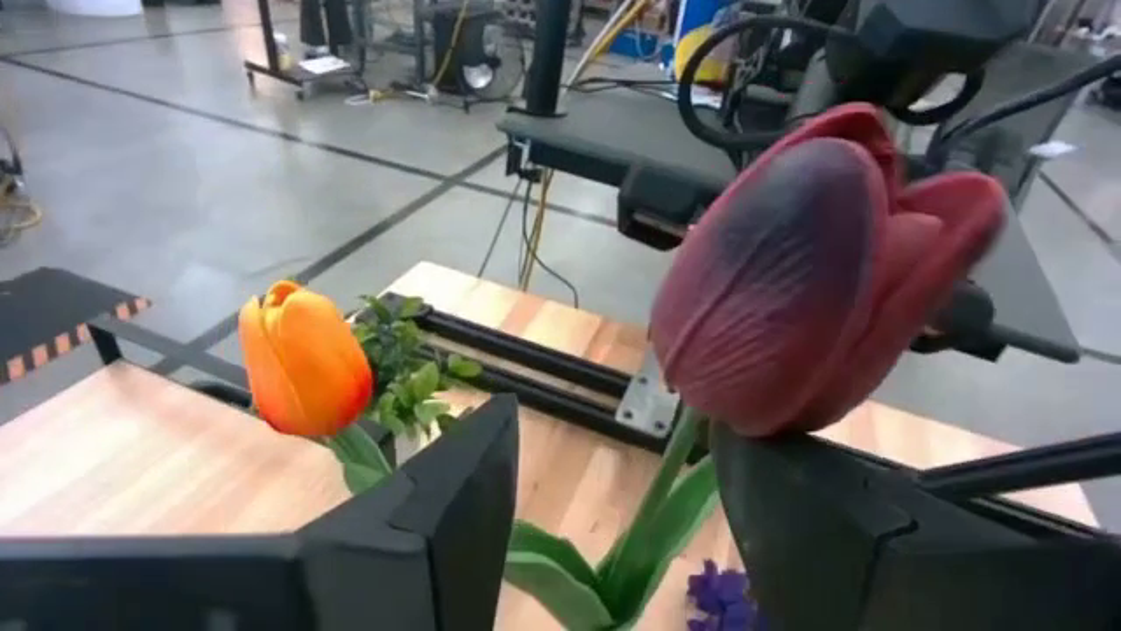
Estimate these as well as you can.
Work out how far the orange tulip is from the camera's viewpoint.
a) 0.22 m
b) 0.15 m
c) 0.11 m
d) 0.32 m
-> b)
What's your best estimate of how long the orange tulip is?
a) 0.07 m
b) 0.05 m
-> b)
